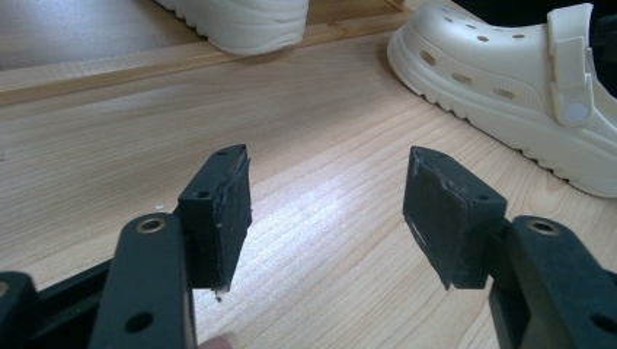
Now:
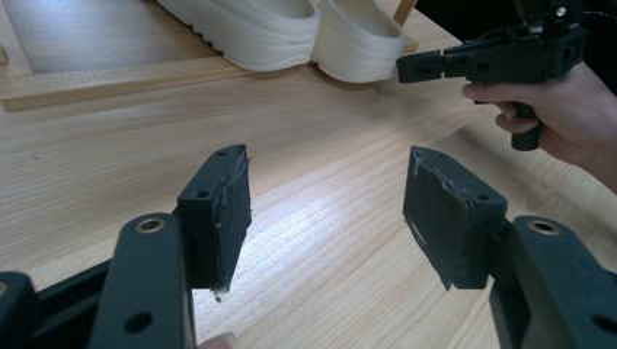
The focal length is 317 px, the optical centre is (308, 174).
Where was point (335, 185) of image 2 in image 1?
[331, 174]
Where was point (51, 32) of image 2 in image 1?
[23, 25]
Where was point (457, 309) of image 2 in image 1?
[468, 304]
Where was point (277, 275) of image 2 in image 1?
[266, 275]
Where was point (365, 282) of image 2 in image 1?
[365, 279]
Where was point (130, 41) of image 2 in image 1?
[108, 30]
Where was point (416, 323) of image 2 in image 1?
[422, 322]
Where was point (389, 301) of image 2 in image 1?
[391, 299]
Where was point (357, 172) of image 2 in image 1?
[355, 158]
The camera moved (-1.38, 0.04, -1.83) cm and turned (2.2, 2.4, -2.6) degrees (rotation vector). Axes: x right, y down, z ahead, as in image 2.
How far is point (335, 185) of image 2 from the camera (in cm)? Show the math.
Match in image 1: (331, 174)
Lens distortion: small
With the camera's turn undone = (331, 174) rotated by (-2.2, -2.4, 2.6) degrees = (317, 187)
Parallax in x = 317 − 335 = -18 px
Pixels from centre = 317 − 308 = 9 px
Depth = (focal length × move right − pixels from centre × move ahead) ÷ parallax = (317 × (-1.38) − 9 × (-1.83)) ÷ (-18) = (-437.46 − (-16.47)) ÷ (-18) = -420.99 ÷ (-18) = 23.4 cm
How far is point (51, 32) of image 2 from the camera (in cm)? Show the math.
Match in image 1: (23, 25)
Lens distortion: small
With the camera's turn undone = (23, 25) rotated by (-2.2, -2.4, 2.6) degrees = (11, 21)
Parallax in x = 11 − 51 = -40 px
Pixels from centre = 11 − 308 = -297 px
Depth = (focal length × move right − pixels from centre × move ahead) ÷ parallax = (317 × (-1.38) − (-297) × (-1.83)) ÷ (-40) = (-437.46 − 543.51) ÷ (-40) = -980.97 ÷ (-40) = 24.5 cm
